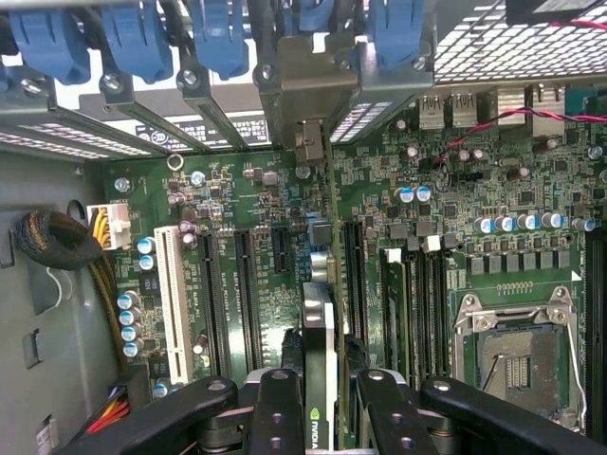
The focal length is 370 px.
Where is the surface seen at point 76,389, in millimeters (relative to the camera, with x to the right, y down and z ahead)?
(-109, 76, 178)

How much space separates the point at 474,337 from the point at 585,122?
141 millimetres

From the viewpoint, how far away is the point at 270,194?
8.23 inches

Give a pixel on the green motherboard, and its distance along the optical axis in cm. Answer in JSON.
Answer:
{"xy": [455, 190], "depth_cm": 21.3}

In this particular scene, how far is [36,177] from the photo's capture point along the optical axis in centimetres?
16.0

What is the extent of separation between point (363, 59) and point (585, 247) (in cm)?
20.3

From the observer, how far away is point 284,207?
0.689ft

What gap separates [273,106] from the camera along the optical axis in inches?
4.45

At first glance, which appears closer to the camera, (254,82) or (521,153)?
(254,82)

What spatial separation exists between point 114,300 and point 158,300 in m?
0.024

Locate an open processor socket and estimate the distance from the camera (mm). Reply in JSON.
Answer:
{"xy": [517, 355], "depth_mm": 222}

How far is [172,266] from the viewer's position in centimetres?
20.0

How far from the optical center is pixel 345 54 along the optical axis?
0.097 metres

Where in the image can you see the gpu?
(319, 360)

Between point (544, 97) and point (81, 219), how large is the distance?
0.794ft

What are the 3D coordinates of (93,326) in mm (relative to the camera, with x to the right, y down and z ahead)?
(-110, 50, 195)

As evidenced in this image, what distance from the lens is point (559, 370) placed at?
0.737 feet

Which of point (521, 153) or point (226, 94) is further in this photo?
point (521, 153)

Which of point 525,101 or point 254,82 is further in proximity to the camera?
point 525,101

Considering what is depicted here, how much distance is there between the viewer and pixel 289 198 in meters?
0.210
